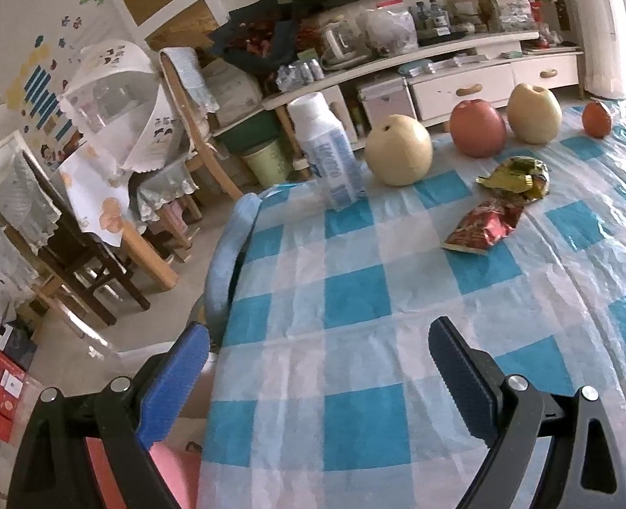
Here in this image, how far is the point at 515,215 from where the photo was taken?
0.647ft

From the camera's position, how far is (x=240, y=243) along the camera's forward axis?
37.1 centimetres

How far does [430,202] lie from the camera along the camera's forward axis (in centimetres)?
28.3

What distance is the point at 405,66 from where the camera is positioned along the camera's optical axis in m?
1.066

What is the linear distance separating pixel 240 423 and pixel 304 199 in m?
0.289

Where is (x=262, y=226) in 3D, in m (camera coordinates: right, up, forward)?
(-0.068, 0.038, 0.386)

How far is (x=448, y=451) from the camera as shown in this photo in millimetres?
126

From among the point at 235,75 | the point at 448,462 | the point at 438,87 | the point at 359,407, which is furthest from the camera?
the point at 235,75

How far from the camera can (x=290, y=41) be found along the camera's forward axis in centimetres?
105.2

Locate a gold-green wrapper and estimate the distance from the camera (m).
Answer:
(517, 175), 0.196 m

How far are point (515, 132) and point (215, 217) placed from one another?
153.2cm

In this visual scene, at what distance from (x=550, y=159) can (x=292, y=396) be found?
366mm

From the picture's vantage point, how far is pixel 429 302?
206mm

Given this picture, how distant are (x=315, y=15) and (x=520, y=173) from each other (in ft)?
4.634

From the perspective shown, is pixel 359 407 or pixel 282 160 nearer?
pixel 359 407

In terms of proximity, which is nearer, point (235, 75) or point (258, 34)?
point (258, 34)

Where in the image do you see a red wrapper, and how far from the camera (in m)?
(484,225), 0.198 m

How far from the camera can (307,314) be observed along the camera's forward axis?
24.8 centimetres

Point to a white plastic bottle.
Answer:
[327,152]

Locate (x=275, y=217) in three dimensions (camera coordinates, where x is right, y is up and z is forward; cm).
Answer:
(-5.0, 4.9, 38.7)

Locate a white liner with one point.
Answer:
(166,479)
